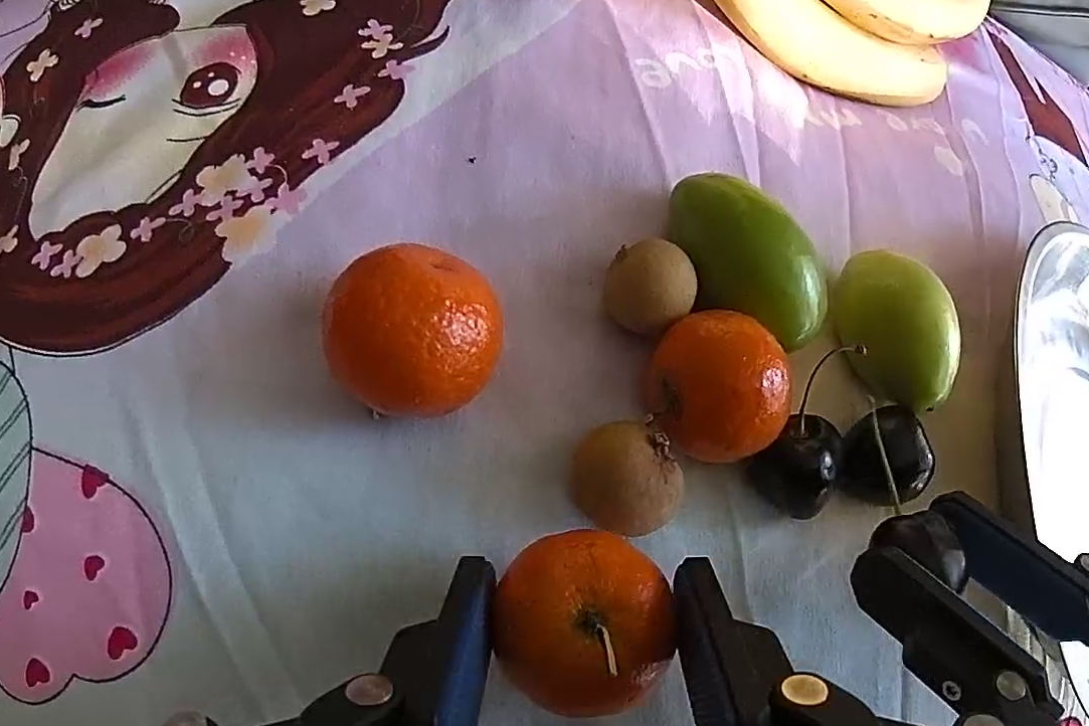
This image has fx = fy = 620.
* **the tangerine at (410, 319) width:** 3.9 cm.
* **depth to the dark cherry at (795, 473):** 14.9 cm.
